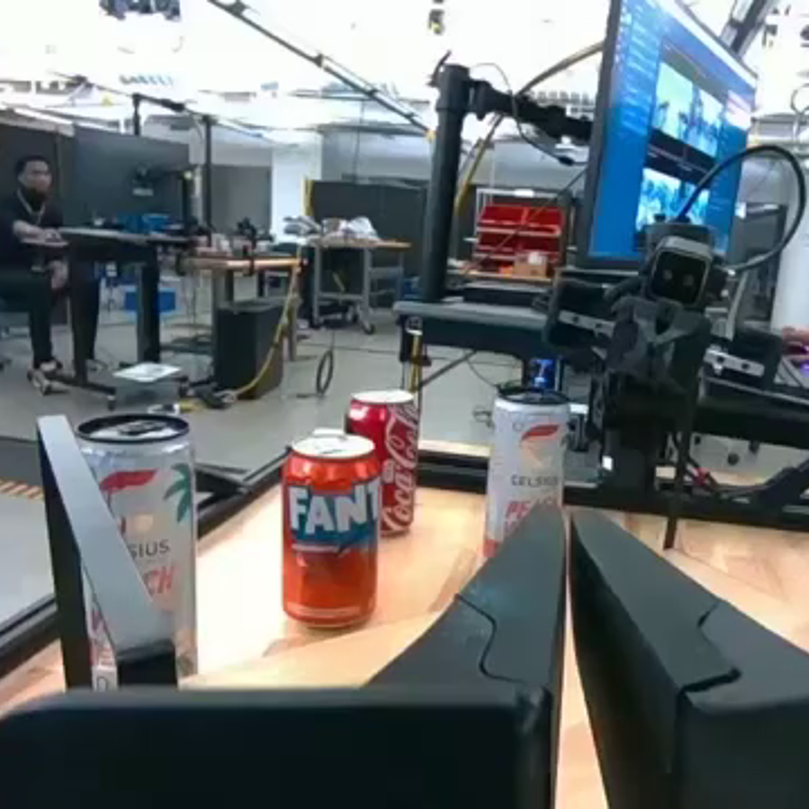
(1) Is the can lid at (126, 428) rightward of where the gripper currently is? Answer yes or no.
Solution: no
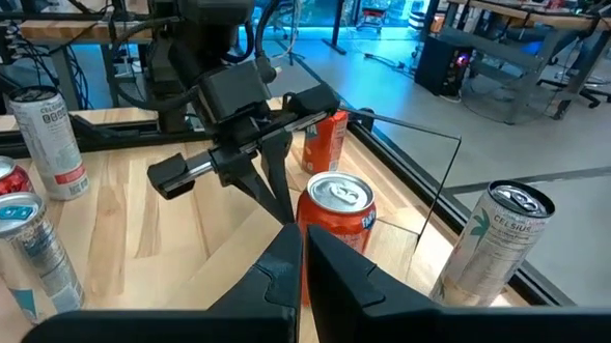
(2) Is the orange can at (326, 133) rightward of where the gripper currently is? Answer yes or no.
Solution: yes
